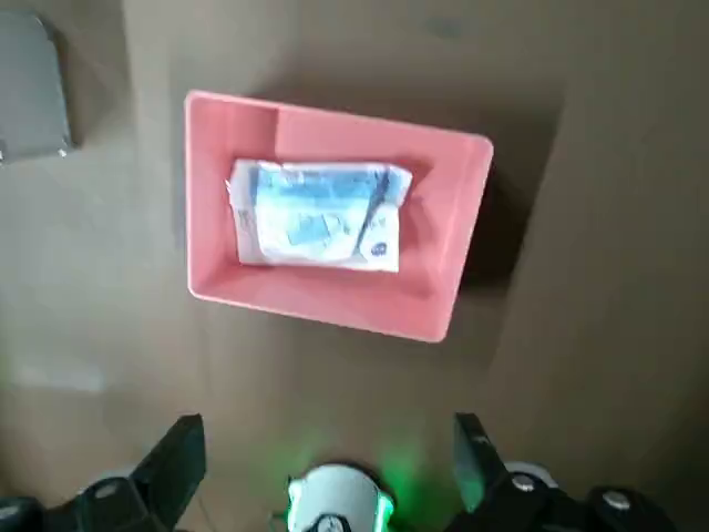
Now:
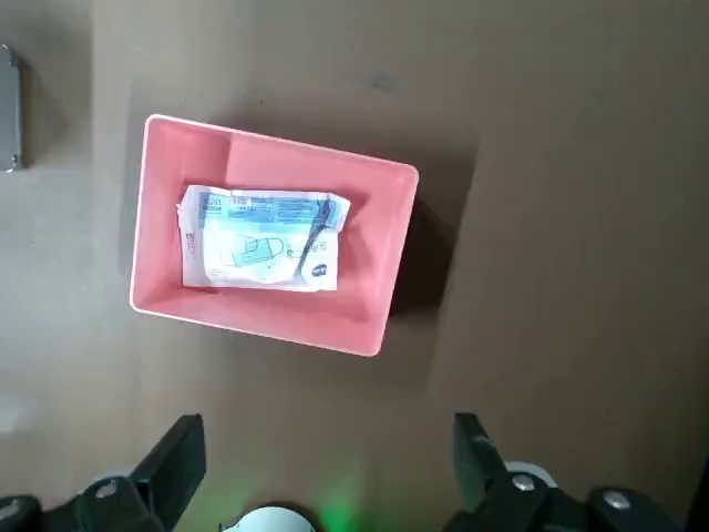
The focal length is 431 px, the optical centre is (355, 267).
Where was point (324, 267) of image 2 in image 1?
[383, 246]
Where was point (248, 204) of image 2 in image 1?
[301, 180]
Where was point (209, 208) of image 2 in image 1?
[260, 185]
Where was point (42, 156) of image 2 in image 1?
[89, 135]
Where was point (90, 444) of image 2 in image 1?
[166, 406]
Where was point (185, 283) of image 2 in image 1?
[241, 260]
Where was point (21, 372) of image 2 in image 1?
[99, 343]
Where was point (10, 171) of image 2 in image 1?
[61, 151]
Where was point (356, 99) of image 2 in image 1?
[417, 51]
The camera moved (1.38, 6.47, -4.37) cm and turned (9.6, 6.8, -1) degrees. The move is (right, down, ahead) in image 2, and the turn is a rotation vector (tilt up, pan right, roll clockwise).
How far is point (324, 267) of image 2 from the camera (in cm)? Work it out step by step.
In image 1: (383, 246)
Lens distortion: small
Without the rotation = (383, 246) rotated by (-9.6, -6.8, 1) degrees = (331, 319)
Shift in y = 319 − 267 = 52 px
Pixels from centre = 319 − 267 = 52 px
Depth = (focal length × move down − pixels from centre × move ahead) / shift = (431 × 6.47 − 52 × (-4.37)) / 52 = (2788.57 − (-227.24)) / 52 = 3015.81 / 52 = 58.0 cm
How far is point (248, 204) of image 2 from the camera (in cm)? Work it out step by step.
In image 1: (301, 180)
Lens distortion: small
Without the rotation = (301, 180) rotated by (-9.6, -6.8, 1) degrees = (250, 251)
Shift in y = 251 − 204 = 47 px
Pixels from centre = 251 − 267 = -16 px
Depth = (focal length × move down − pixels from centre × move ahead) / shift = (431 × 6.47 − (-16) × (-4.37)) / 47 = (2788.57 − 69.92) / 47 = 2718.65 / 47 = 57.8 cm
